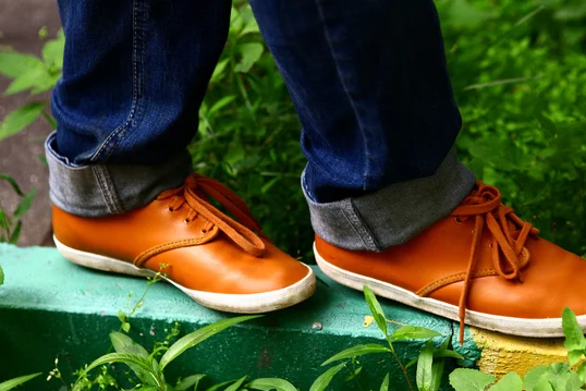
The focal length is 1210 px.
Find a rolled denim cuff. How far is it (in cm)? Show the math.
Location: (391, 208)
Edges: (317, 234), (474, 180)
Apparent size = sqrt((474 - 317)^2 + (234 - 180)^2) = 166 px
True size: about 15.1 cm
Depth = focal length * true size / apparent size = 1210 * 15.1 / 166 = 110.1 cm
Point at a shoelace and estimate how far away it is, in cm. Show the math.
Location: (501, 236)
Edges: (461, 343), (496, 188)
Apparent size = sqrt((496 - 461)^2 + (343 - 188)^2) = 159 px
True size: about 14.5 cm
Depth = focal length * true size / apparent size = 1210 * 14.5 / 159 = 110.3 cm
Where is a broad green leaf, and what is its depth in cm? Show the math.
Location: (199, 338)
Edges: (159, 363), (259, 315)
Apparent size = sqrt((259 - 159)^2 + (363 - 315)^2) = 111 px
True size: about 9.8 cm
Depth = focal length * true size / apparent size = 1210 * 9.8 / 111 = 106.8 cm
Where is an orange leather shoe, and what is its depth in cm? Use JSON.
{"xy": [479, 271], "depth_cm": 109.4}
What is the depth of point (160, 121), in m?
1.111
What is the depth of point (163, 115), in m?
1.111
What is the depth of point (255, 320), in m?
1.134
